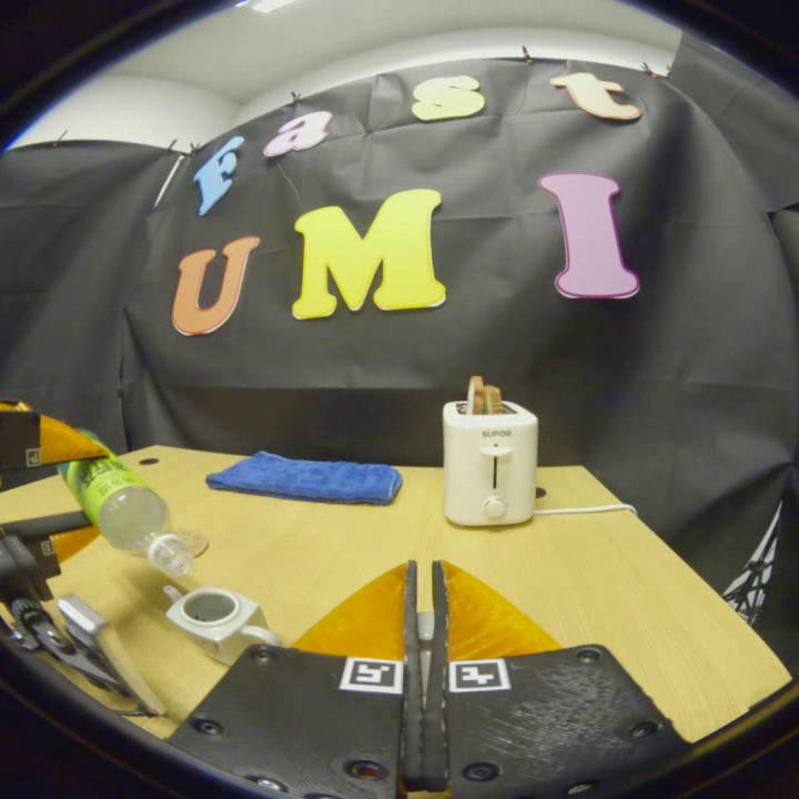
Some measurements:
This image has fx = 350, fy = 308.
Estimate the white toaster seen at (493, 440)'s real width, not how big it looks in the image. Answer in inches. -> 5 inches
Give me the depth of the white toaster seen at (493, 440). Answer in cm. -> 42 centimetres
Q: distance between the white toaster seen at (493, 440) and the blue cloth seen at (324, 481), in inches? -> 12 inches
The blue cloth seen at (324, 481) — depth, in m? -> 0.57 metres
